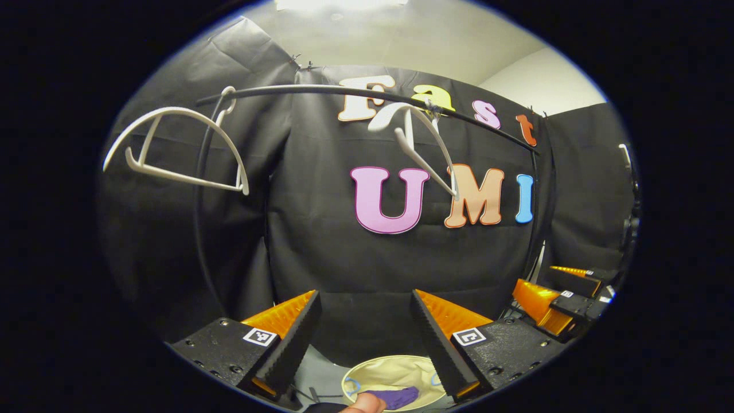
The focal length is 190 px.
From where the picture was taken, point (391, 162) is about 66.0 centimeters away.
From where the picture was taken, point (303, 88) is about 21.3 centimeters away.
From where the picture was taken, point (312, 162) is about 64.8 centimeters away.
